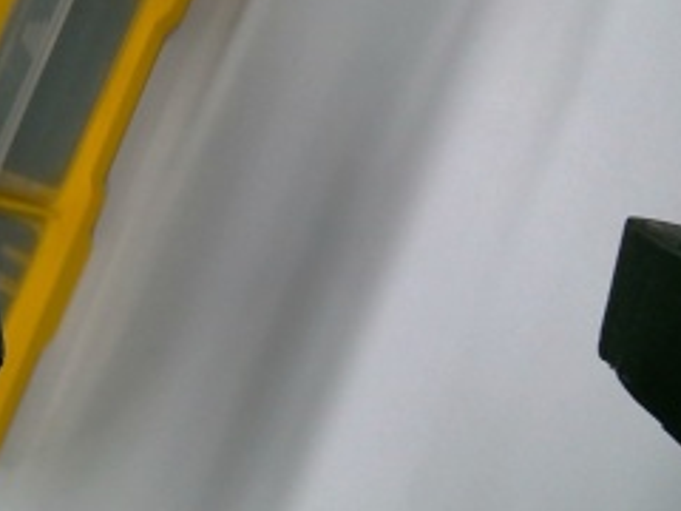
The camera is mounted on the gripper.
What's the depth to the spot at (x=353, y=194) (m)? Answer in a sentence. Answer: From where the picture was taken, the spot at (x=353, y=194) is about 0.285 m away.
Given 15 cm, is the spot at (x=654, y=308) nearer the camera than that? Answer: yes
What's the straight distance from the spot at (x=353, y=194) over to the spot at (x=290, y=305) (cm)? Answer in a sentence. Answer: The spot at (x=353, y=194) and the spot at (x=290, y=305) sit about 5.8 cm from each other.
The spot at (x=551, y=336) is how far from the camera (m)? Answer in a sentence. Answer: The distance from the camera to the spot at (x=551, y=336) is 0.276 m.
